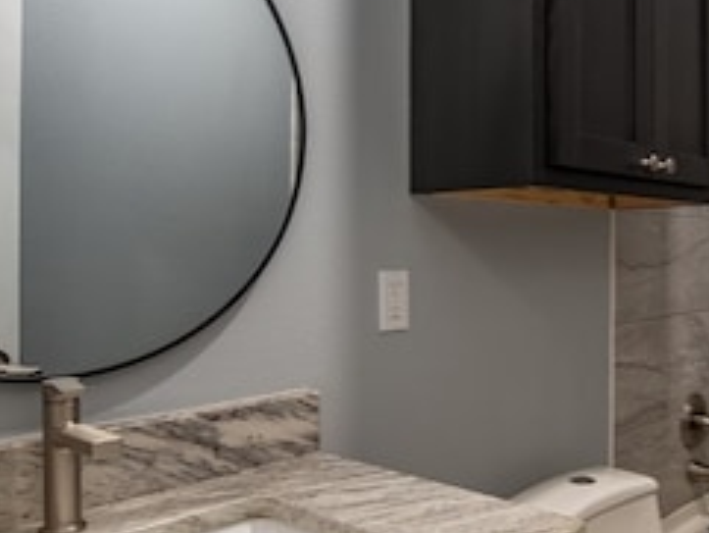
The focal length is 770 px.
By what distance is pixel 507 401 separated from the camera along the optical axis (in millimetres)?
1649

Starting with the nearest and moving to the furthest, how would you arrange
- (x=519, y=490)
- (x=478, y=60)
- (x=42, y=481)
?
1. (x=42, y=481)
2. (x=478, y=60)
3. (x=519, y=490)

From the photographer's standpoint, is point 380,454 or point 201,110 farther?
point 380,454

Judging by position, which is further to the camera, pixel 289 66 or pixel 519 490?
pixel 519 490

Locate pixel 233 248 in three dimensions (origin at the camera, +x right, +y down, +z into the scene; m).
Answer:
(-0.16, -0.03, 1.23)

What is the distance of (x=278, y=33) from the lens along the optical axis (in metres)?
1.25

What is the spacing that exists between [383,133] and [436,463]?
63cm

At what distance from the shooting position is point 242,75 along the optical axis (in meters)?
1.23

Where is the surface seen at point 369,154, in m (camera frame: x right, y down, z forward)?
(0.04, -0.20, 1.38)

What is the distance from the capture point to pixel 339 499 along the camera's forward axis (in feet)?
3.61

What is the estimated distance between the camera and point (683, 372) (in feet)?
7.01

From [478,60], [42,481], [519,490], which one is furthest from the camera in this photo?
[519,490]

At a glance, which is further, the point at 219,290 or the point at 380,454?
the point at 380,454

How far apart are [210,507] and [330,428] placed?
0.31 m

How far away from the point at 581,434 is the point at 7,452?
1.21 meters

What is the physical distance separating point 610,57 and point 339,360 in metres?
0.69

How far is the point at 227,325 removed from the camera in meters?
1.25

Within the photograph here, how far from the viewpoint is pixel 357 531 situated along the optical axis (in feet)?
3.24

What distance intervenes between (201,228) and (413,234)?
40 centimetres

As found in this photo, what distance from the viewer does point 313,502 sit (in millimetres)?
1092

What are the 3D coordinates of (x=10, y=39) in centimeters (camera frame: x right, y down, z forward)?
(-40, -29, 105)

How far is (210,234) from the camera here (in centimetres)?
121

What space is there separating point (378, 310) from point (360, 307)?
37 mm
